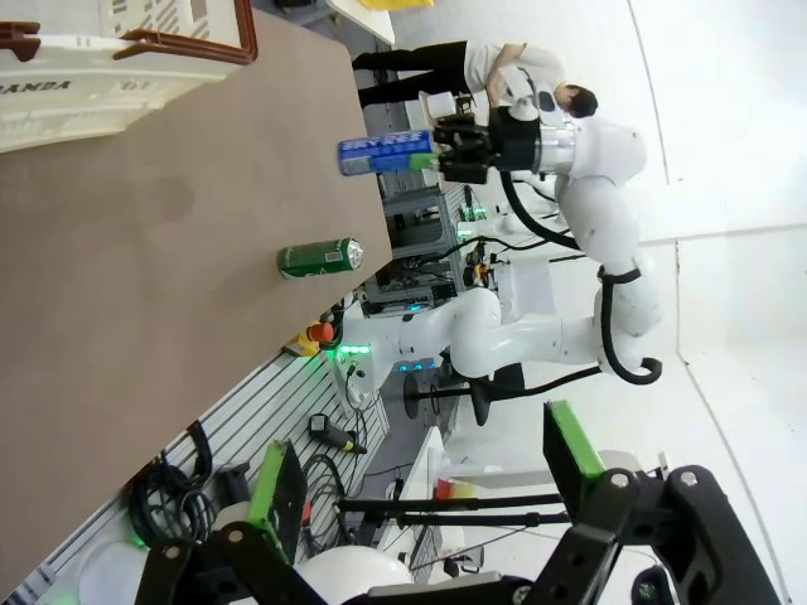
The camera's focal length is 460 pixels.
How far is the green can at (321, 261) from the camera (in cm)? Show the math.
Real span ~ 4.9 cm
Edge pixels: (319, 243), (323, 274)
Span in the image = sqrt((323 - 319)**2 + (274 - 243)**2) = 31 px
Distance = focal length * real span / span in the image = 460 * 4.9 / 31 = 72.7 cm
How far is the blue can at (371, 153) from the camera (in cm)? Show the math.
Real span ~ 12.8 cm
Edge pixels: (338, 157), (432, 148)
Span in the image = sqrt((432 - 338)**2 + (157 - 148)**2) = 94 px
Distance = focal length * real span / span in the image = 460 * 12.8 / 94 = 62.6 cm
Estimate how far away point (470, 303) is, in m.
1.003
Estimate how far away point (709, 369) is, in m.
3.951
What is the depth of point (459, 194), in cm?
297.1
